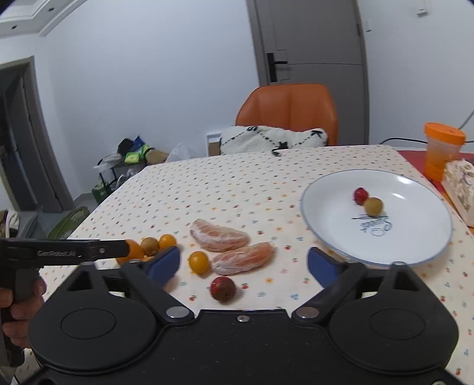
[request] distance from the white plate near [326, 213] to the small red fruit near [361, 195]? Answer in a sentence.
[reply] Measured point to point, the white plate and the small red fruit near [361, 195] are 62 mm apart.
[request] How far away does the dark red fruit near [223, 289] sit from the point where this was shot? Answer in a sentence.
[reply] The dark red fruit near [223, 289] sits 195 mm from the camera.
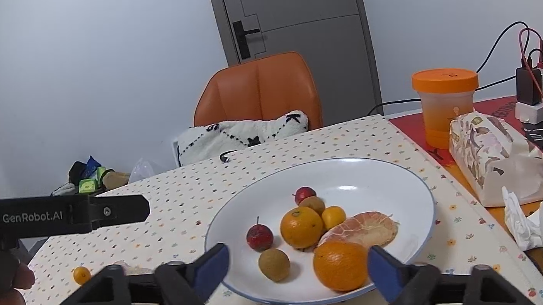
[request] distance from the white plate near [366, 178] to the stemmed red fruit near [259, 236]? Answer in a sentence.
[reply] Measured point to point, the white plate and the stemmed red fruit near [259, 236] are 131 mm apart.
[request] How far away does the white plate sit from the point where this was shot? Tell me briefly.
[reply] The white plate sits 307 mm from the camera.
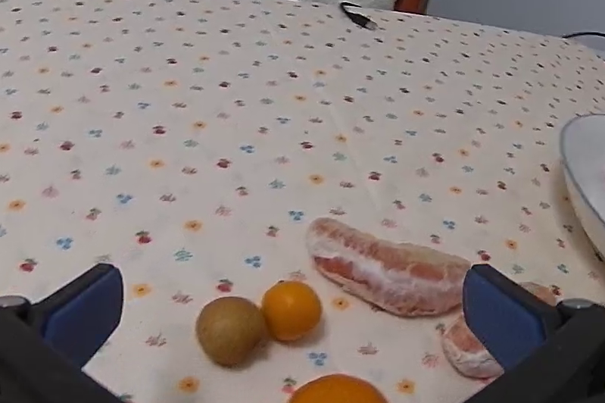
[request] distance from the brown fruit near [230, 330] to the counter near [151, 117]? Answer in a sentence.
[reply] Measured point to point, the brown fruit and the counter are 171 mm apart.
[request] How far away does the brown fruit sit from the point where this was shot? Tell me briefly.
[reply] The brown fruit sits 200 mm from the camera.
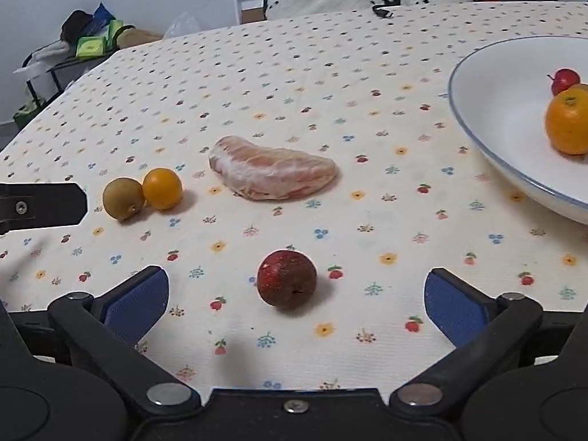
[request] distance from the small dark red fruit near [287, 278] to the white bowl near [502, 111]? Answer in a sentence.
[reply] Measured point to point, the small dark red fruit near [287, 278] and the white bowl are 181 mm apart.
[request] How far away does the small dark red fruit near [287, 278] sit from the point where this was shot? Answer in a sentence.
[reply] The small dark red fruit near [287, 278] sits 173 mm from the camera.
